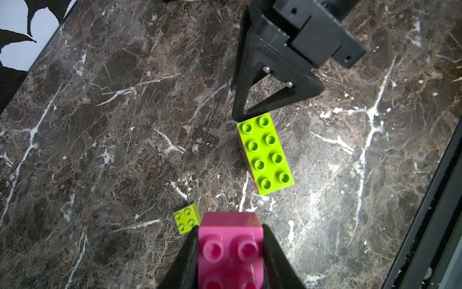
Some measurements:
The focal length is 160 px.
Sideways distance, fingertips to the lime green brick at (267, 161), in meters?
0.036m right
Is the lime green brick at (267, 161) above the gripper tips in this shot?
yes
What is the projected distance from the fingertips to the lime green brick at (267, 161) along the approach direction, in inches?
~2.3in
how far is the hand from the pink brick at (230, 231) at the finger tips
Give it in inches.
~0.8in
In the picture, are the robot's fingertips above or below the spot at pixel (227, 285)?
above
